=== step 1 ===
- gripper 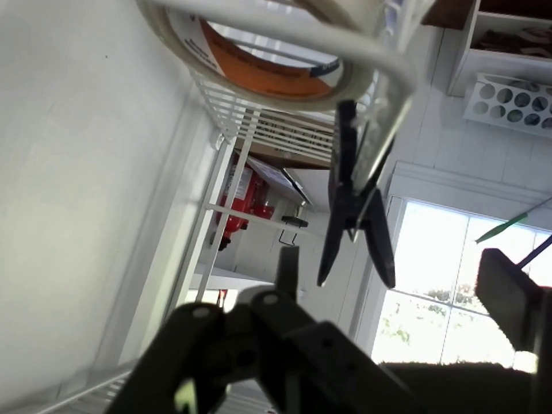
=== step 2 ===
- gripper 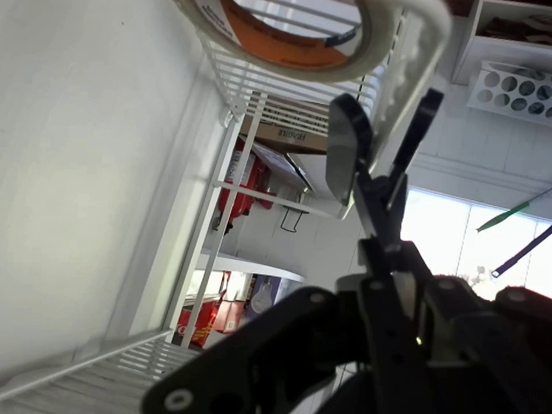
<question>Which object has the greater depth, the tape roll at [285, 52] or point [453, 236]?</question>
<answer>Point [453, 236].</answer>
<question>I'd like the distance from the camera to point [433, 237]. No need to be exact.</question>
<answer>~1486mm.</answer>
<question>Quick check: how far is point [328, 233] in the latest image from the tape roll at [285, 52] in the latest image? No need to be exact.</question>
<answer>~1277mm.</answer>
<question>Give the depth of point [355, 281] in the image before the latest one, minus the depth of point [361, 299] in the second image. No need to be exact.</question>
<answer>1305mm.</answer>
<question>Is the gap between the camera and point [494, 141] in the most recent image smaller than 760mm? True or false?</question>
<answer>False.</answer>
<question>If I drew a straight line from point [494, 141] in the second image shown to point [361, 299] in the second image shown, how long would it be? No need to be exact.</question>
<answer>~1575mm.</answer>
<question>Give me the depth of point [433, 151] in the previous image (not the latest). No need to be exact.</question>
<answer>~1510mm.</answer>
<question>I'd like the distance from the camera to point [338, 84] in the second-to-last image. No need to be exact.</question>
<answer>~181mm.</answer>
